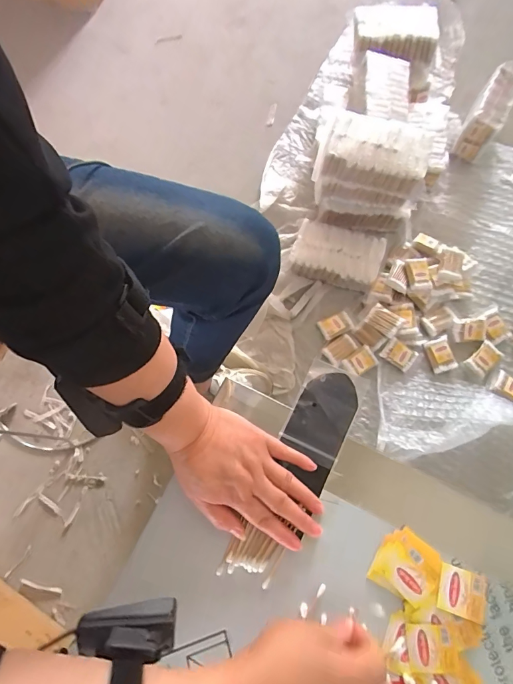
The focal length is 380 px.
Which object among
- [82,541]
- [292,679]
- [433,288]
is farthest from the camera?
[433,288]

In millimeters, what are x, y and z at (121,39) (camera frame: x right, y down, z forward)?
(-419, -941, 1217)

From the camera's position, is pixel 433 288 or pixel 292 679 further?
pixel 433 288

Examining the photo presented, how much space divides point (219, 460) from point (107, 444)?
1.857ft

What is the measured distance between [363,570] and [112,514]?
611 mm

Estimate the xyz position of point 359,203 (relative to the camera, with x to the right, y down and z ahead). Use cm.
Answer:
(24.1, -32.3, 90.6)

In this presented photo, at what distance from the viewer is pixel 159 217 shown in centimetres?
42.6

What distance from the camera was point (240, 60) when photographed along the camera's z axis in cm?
114.3

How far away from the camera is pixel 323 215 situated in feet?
3.18

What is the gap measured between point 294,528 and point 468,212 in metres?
0.93

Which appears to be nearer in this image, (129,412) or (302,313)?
(129,412)

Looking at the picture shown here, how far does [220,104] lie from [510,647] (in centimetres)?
134.9

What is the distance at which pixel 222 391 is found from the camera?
16.71 inches

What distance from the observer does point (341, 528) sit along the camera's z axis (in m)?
0.38

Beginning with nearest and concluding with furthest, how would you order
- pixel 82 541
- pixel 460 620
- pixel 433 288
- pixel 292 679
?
pixel 292 679, pixel 460 620, pixel 82 541, pixel 433 288

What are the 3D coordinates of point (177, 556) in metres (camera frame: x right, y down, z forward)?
(-0.077, 0.210, 0.368)

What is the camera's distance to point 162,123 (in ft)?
3.67

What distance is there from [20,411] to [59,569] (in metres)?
0.34

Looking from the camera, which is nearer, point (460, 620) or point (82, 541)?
point (460, 620)

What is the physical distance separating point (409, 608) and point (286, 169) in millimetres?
995

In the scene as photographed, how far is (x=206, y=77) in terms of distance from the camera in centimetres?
117.5

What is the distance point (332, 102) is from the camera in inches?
40.08

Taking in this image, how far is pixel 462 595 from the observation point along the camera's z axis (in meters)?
0.35
